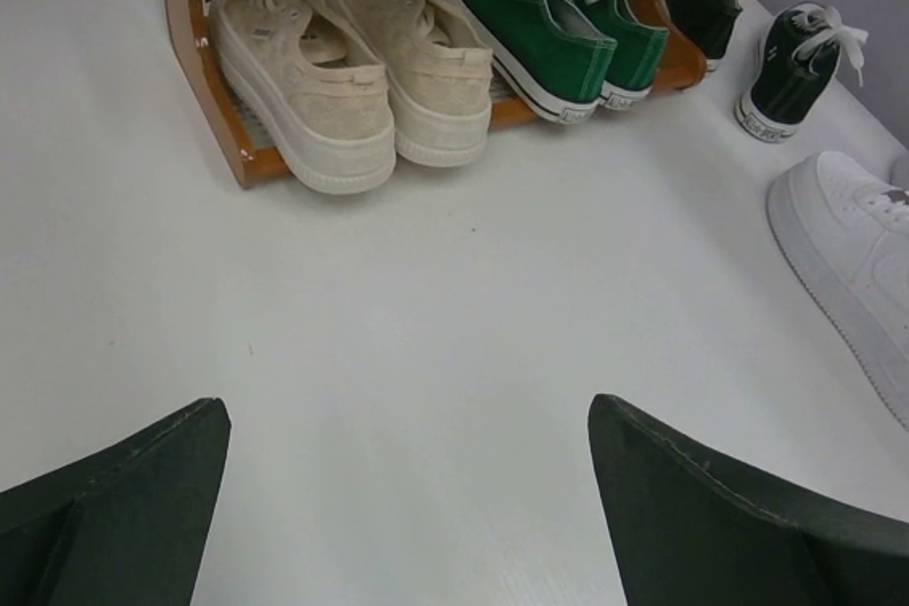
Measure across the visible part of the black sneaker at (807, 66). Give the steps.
Actual span ≈ 14.6 cm
Edge pixels: (759, 139), (840, 18)
Span in the image = √((840 − 759)² + (139 − 18)²) = 146 px
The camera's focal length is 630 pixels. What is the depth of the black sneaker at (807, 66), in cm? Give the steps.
Depth = focal length × actual span ÷ span in the image = 630 × 14.6 ÷ 146 = 63.0 cm
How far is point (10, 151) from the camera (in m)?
0.451
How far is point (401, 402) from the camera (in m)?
0.409
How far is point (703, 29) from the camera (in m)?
0.643
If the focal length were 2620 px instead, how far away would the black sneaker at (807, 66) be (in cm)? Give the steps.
Depth = focal length × actual span ÷ span in the image = 2620 × 14.6 ÷ 146 = 262.0 cm
